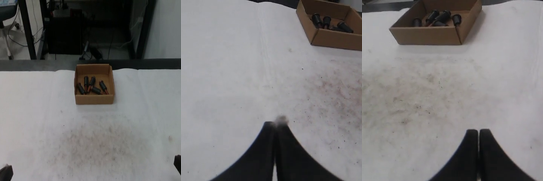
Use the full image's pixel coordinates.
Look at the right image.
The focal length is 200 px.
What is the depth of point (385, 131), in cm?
27.8
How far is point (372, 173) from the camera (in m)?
0.24
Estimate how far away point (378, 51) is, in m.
0.43
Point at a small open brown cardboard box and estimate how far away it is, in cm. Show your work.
Pixel: (424, 38)
Opposite edges: (395, 22), (474, 22)
Span in pixels = 474 - 395 = 79 px
Actual span ~ 17.1 cm
Depth = focal length * actual span / span in pixels = 200 * 17.1 / 79 = 43.3 cm
